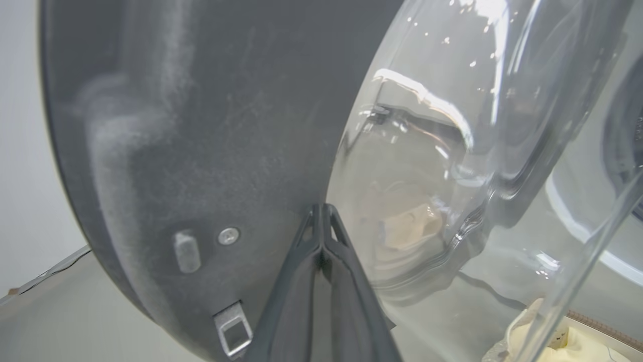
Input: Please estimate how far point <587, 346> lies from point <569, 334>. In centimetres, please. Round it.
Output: 3 centimetres
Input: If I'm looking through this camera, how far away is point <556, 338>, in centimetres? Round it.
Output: 38 centimetres
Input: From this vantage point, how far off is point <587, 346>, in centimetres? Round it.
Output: 36 centimetres
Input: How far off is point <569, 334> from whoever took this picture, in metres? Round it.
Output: 0.38 metres
